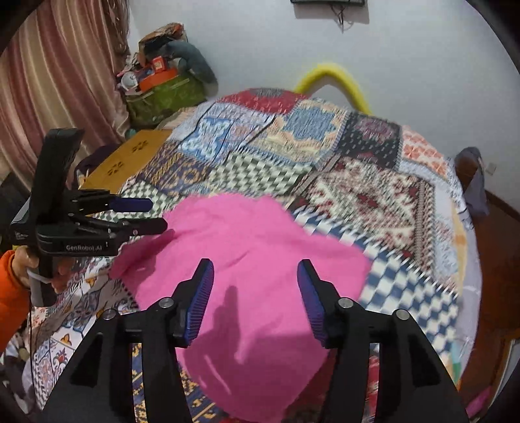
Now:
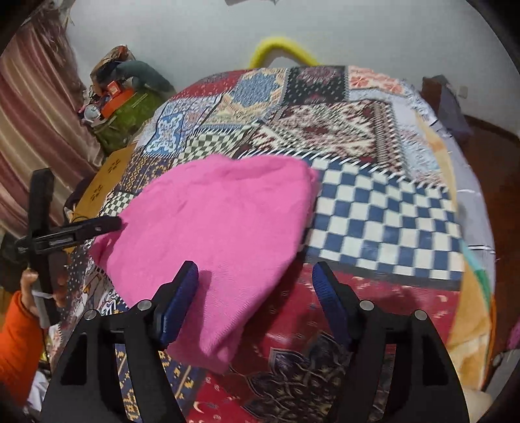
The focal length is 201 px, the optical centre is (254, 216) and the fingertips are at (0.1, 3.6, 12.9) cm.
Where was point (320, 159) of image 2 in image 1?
[372, 246]
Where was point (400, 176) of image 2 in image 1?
[427, 277]
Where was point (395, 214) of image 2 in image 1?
[415, 313]
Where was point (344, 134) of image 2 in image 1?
[391, 213]
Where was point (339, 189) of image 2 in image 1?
[380, 281]
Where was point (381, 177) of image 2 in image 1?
[414, 276]
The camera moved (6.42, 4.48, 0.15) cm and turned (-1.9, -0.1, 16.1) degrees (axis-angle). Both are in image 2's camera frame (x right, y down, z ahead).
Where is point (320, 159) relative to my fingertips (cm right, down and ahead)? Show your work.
Match in image 1: (372, 246)
Lens distortion: too large to triangulate
Estimated depth ≈ 18.5 cm
Right of the camera ≈ 6.6 cm
Down from the camera ≈ -5.6 cm
From the fingertips = (right, down, depth) - fingertips = (6.6, -5.6, 18.5) - (0.1, 3.6, 12.9) = (6.5, -9.2, 5.6) cm
Would closing now pinch that exact spot? no
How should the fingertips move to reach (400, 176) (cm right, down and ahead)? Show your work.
Match in image 1: (427, 277)
Lens distortion: too large to triangulate
Estimated depth ≈ 15.5 cm
Right of the camera ≈ 14.2 cm
Down from the camera ≈ -3.8 cm
From the fingertips = (right, down, depth) - fingertips = (14.2, -3.8, 15.5) - (0.1, 3.6, 12.9) = (14.1, -7.4, 2.6) cm
Would closing now pinch that exact spot? no
